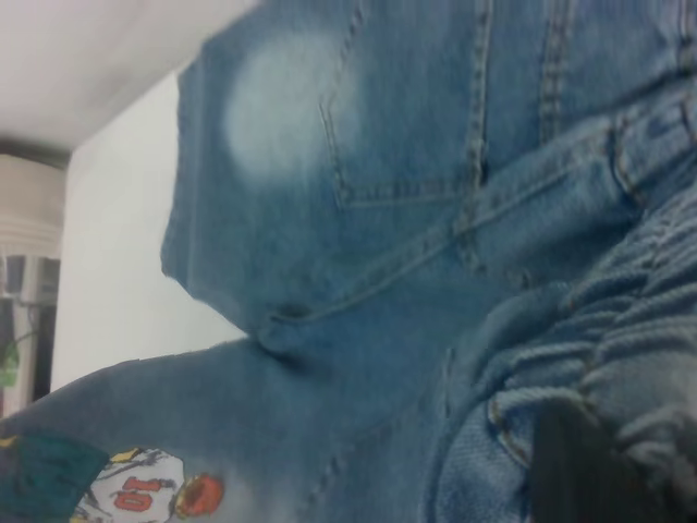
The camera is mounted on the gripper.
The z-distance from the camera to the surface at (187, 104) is 62 cm.
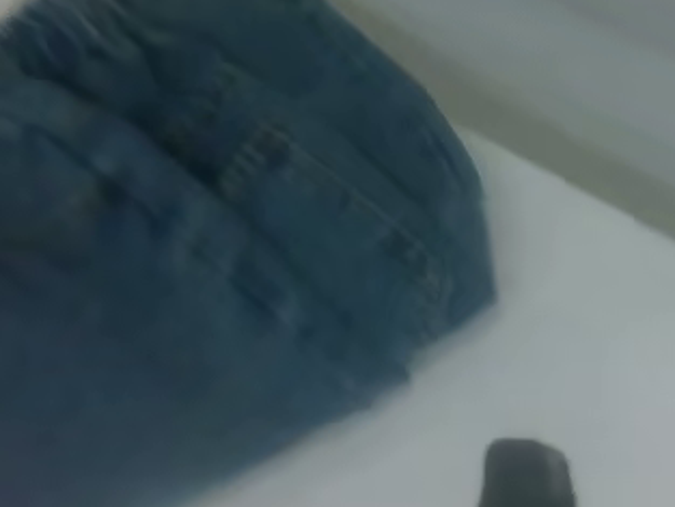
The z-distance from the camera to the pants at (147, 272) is 62 cm.
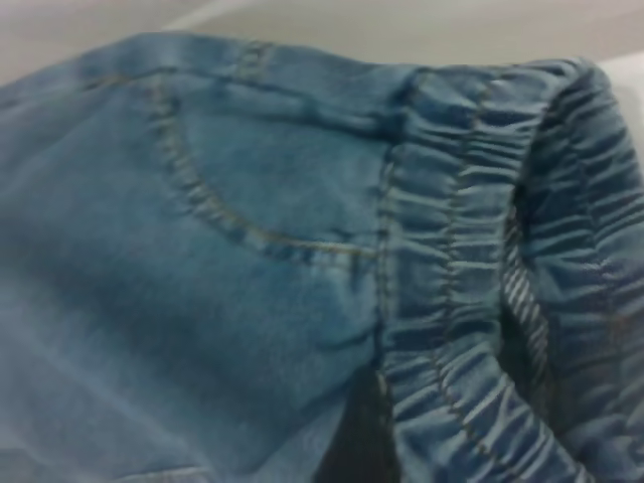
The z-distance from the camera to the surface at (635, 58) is 24 cm.
